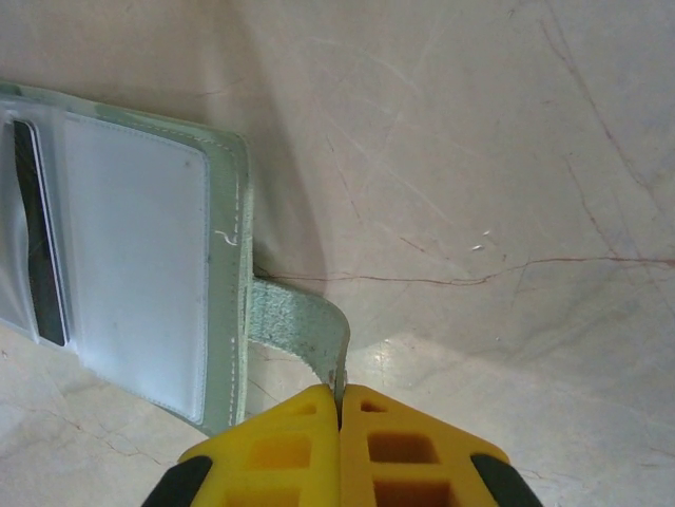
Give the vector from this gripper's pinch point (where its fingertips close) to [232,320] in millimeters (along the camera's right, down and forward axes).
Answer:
(-30, -16, 25)

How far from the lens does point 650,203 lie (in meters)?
0.080

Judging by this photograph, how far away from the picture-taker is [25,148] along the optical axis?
130 millimetres

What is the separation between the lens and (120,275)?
131 mm

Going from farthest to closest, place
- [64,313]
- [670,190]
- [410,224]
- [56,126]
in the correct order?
1. [64,313]
2. [56,126]
3. [410,224]
4. [670,190]

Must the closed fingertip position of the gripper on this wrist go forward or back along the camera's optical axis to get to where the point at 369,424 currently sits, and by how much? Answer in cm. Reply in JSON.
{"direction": "back", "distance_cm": 2.0}

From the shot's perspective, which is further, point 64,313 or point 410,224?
point 64,313

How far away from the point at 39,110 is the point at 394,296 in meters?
0.119

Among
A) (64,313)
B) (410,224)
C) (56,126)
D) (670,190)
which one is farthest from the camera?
(64,313)

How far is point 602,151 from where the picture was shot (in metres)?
0.081

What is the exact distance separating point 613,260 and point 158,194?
112 millimetres

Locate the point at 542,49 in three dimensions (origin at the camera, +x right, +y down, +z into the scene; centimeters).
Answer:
(4.1, -4.0, 8.0)

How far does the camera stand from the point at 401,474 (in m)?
0.059

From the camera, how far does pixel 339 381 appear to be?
9.2 centimetres

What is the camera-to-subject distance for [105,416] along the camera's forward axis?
184mm

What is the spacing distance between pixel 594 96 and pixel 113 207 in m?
0.125

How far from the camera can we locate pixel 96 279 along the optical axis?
0.136 meters

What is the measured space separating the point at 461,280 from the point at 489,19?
2.21 inches

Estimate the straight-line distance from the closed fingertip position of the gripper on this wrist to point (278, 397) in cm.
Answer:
4.7

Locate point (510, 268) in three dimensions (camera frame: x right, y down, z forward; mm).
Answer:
(41, 3, 95)

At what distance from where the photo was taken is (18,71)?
0.142m

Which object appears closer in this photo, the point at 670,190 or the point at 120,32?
the point at 670,190

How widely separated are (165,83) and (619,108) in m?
0.113

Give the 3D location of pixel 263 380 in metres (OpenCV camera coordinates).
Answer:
(-0.023, 0.041, 0.135)

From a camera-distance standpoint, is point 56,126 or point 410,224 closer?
point 410,224

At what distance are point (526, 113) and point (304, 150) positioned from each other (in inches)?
2.06

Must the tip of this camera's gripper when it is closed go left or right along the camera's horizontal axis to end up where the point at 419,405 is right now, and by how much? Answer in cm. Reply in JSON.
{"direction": "right", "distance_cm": 2.3}
